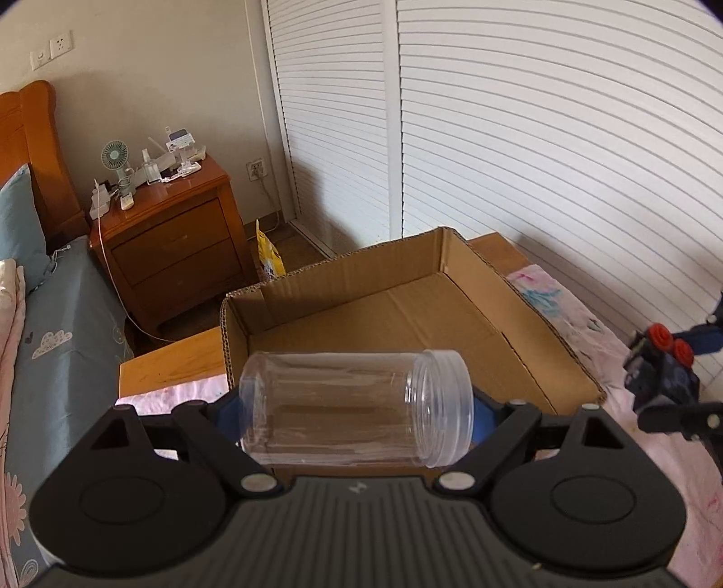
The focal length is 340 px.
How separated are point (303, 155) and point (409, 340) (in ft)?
3.57

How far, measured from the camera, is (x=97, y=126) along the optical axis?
80.2 centimetres

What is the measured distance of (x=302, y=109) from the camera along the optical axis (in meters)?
1.02

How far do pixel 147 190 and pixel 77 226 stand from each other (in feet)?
0.92

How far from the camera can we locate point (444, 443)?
0.389ft

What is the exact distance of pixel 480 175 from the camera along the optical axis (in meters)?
0.54

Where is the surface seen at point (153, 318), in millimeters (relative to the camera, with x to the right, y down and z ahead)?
(-704, 50, 1005)

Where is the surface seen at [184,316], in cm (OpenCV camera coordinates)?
(-64.6, 4.7, 113.7)

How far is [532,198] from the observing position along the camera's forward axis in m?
0.47

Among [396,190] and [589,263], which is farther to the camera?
[396,190]

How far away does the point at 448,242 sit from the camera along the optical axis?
0.36 meters

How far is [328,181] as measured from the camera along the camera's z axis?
1.12 m

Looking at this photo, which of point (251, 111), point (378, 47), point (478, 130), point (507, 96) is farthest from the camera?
point (251, 111)

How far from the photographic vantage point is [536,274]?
15.30 inches

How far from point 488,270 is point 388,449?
22.8 cm

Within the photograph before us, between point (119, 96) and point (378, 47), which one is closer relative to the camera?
point (378, 47)

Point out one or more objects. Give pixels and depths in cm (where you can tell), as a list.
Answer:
- clear plastic jar (355,407)
- cardboard box (466,262): 33.8 cm
- block (664,367)

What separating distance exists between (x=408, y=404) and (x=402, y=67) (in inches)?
25.93
